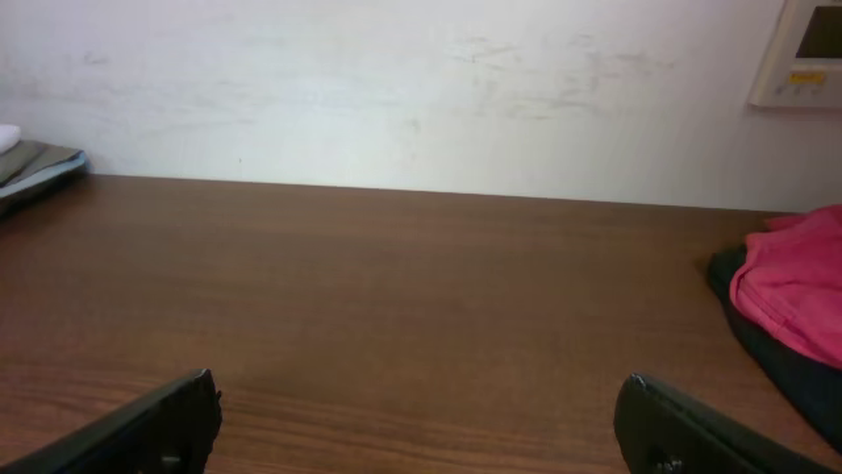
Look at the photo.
[request] How much more must the gripper move forward for its fingers to be level with the cloth at (787, 281)?
[reply] About 25.2 cm.
[request] what's the side-to-side gap from the fingers to the cloth at (787, 281)
[reply] 32.4 cm right.
